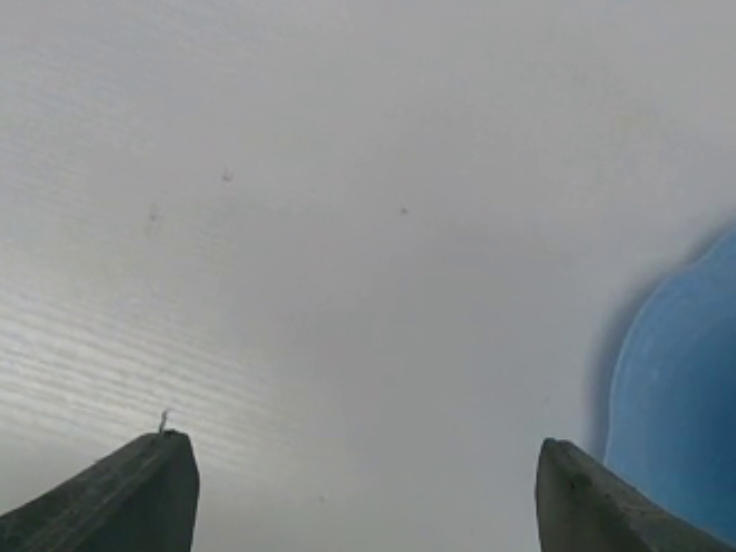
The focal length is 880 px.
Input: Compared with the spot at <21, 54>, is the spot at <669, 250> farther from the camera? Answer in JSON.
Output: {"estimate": true}
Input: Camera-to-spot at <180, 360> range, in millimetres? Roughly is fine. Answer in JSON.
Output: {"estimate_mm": 335}
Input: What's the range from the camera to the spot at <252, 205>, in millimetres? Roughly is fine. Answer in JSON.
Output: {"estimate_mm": 356}
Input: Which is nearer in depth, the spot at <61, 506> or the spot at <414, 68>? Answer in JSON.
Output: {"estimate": "spot at <61, 506>"}
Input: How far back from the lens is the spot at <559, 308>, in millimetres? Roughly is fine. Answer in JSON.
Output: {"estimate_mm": 394}
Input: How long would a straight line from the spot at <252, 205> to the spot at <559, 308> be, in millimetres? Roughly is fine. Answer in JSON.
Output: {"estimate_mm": 144}
